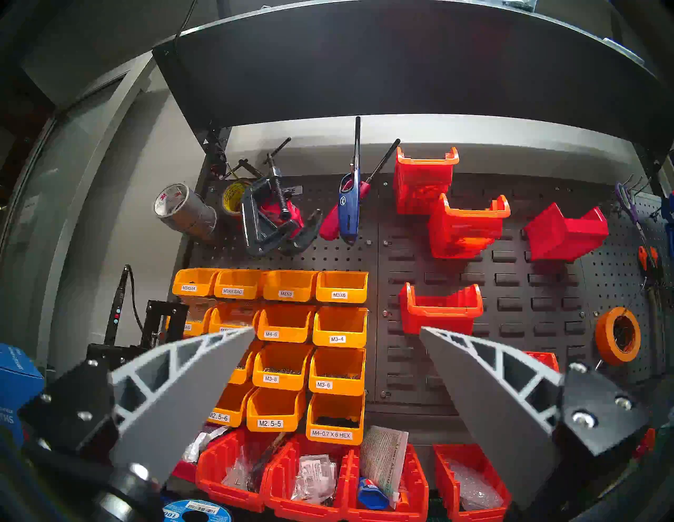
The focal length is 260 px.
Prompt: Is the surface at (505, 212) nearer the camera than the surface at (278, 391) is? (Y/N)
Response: Y

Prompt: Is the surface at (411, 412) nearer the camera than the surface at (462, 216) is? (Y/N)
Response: N

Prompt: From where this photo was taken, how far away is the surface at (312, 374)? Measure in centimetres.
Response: Roughly 41.8 cm.

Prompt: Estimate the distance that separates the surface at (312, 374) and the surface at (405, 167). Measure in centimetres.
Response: Around 38.2 cm.

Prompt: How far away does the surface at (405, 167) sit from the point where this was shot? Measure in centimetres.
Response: Around 42.8 cm.

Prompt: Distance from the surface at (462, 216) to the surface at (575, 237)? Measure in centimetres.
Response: Straight line: 22.7 cm.

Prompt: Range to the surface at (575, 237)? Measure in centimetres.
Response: Looks like 38.6 cm.

